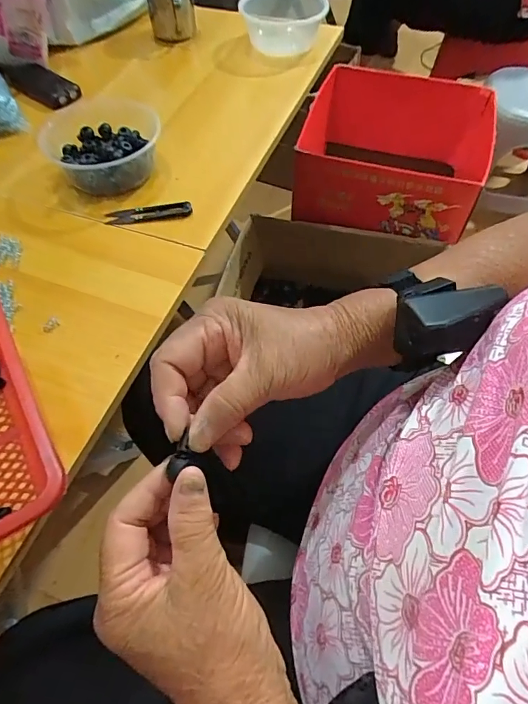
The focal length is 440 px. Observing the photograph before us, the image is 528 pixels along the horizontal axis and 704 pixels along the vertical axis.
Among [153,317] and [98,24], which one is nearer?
[153,317]

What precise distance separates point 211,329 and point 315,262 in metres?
0.810

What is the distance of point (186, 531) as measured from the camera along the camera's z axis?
0.220m

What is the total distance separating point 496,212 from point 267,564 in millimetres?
1114

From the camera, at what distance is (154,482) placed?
0.237 metres

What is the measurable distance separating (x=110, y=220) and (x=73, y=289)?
10.9cm

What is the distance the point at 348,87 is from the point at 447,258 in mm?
907

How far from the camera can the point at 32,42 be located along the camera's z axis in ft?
2.135

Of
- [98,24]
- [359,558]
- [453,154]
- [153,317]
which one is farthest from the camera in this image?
[453,154]

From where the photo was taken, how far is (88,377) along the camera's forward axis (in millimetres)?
411

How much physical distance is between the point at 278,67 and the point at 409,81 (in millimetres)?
425

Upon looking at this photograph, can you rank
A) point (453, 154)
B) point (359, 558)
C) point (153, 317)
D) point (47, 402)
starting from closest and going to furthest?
point (359, 558) → point (47, 402) → point (153, 317) → point (453, 154)

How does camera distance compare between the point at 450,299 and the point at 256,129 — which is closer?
the point at 450,299

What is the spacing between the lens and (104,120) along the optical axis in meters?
0.580

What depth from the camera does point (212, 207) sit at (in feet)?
3.108

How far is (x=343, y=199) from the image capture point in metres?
0.889

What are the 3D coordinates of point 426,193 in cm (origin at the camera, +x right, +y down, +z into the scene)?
(30.4, -29.7, 82.7)

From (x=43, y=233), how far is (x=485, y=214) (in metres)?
1.103

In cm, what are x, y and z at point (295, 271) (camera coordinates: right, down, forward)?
(7.5, -19.2, 105.4)

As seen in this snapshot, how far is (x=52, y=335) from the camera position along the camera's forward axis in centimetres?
43.7

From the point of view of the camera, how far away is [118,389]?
407 millimetres

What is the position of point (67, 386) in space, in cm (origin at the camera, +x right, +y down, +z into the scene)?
(-18.1, 3.2, 40.7)

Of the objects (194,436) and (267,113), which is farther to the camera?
(267,113)
